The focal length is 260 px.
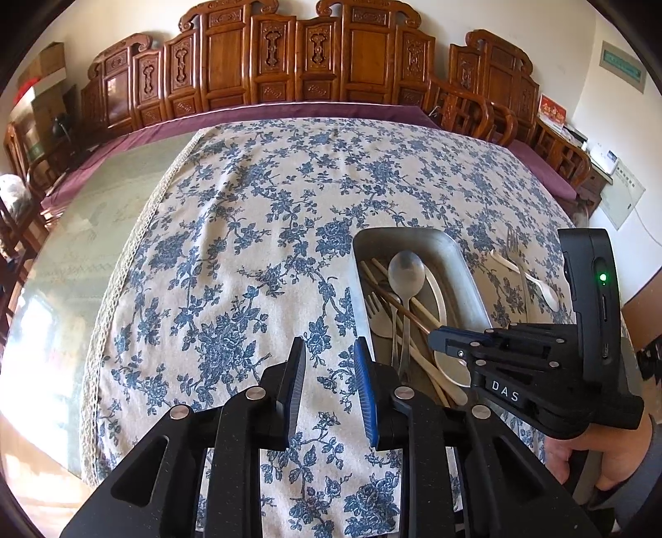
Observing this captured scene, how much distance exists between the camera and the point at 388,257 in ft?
0.990

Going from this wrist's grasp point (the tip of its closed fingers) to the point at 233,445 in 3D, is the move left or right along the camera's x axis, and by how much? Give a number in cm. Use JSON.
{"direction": "left", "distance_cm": 2.7}

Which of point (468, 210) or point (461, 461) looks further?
point (468, 210)

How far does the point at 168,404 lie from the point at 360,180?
0.418 m

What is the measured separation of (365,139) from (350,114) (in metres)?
0.537

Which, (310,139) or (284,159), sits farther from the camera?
(310,139)

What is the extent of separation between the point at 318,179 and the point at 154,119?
1.316m

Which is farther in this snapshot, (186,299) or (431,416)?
(186,299)

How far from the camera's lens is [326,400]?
0.698 feet

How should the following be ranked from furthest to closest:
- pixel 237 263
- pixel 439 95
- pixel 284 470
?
pixel 439 95
pixel 237 263
pixel 284 470

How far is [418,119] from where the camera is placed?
0.940 m

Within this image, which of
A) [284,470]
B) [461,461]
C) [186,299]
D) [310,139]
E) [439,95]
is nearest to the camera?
[461,461]

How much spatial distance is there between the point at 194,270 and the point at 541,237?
604 millimetres

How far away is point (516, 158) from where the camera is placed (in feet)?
2.003

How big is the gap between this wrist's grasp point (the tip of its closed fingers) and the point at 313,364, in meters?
0.112

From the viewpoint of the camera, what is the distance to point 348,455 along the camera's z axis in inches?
7.24

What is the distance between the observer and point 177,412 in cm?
6.4

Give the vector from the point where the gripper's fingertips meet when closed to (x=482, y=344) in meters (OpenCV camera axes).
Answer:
(0.112, 0.011, 0.029)

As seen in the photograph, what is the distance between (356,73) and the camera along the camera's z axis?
93.6 centimetres

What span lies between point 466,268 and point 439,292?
0.129 feet

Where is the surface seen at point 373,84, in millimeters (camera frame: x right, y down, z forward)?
(216, -984, 979)

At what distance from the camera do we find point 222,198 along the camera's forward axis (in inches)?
14.03

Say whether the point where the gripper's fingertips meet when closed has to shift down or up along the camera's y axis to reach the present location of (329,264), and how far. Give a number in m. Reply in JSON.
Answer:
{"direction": "up", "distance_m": 0.055}

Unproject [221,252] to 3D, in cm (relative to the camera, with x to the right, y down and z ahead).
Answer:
(-13.9, -3.8, 30.5)

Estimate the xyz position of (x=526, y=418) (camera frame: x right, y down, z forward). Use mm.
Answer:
(103, 72, 89)

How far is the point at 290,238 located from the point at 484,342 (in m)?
0.252

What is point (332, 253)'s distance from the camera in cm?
31.0
